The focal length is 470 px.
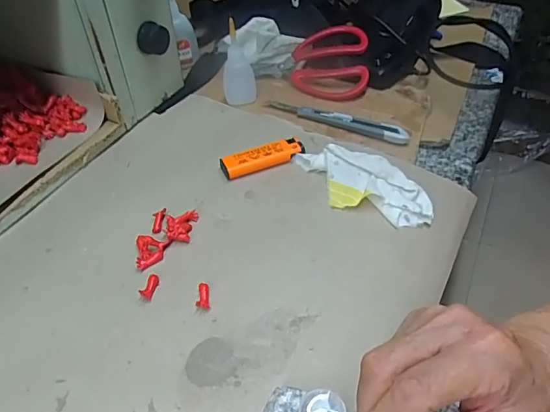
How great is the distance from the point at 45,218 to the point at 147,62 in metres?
0.19

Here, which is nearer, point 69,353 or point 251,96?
point 69,353

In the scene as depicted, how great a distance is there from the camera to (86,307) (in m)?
0.35

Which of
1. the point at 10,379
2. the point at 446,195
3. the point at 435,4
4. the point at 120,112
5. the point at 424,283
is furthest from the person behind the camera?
the point at 435,4

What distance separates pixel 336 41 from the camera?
1.830 feet

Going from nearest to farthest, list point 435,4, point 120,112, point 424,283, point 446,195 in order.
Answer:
point 424,283 < point 446,195 < point 120,112 < point 435,4

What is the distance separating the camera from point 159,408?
0.30 m

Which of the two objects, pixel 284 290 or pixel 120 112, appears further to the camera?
pixel 120 112

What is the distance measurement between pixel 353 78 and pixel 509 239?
110.6 centimetres

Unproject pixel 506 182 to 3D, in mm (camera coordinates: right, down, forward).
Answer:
(770, -77, 1564)

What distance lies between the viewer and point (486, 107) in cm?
53.9

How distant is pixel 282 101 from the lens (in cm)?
53.2

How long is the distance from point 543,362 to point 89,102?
454 mm

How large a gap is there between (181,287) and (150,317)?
3.2cm

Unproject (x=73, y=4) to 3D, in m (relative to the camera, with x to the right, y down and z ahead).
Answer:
(-0.178, -0.178, 0.415)

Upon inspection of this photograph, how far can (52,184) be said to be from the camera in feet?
1.44

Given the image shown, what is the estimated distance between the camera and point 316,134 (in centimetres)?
49.0

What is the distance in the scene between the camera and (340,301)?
1.149 feet

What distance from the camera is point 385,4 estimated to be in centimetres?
58.1

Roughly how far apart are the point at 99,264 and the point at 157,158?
0.14 metres

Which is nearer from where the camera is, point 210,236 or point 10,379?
point 10,379

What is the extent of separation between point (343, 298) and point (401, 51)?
1.173ft

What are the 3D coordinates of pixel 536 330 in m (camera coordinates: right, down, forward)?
(0.150, 0.072, 0.270)
